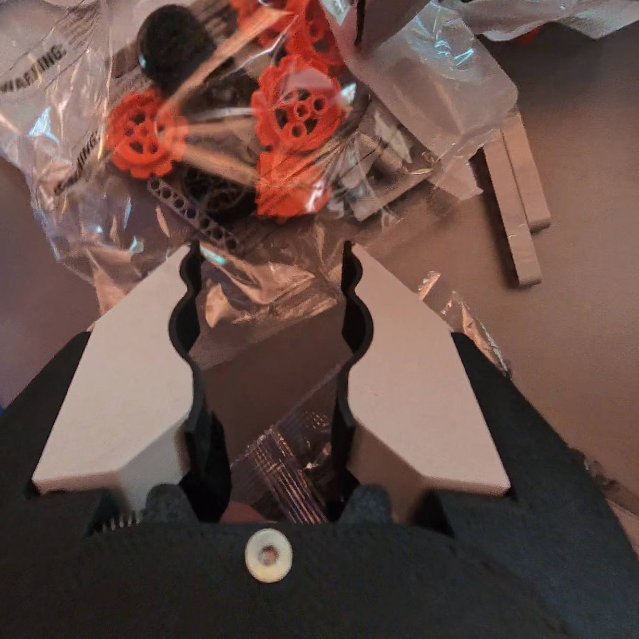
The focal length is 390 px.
Tell me the distance from the viewpoint to point (93, 129).
Answer:
about 14.2 cm
How far is point (626, 4) from me, looking through this camera?
Answer:
about 14.2 cm
In this picture, how far from the camera is point (458, 464)?
Answer:
about 6.9 cm
In this picture, how far from the camera is point (258, 513)?
Answer:
about 15.9 cm
Has point (522, 334) got more than 10 cm of space between it and the camera?
Answer:
yes
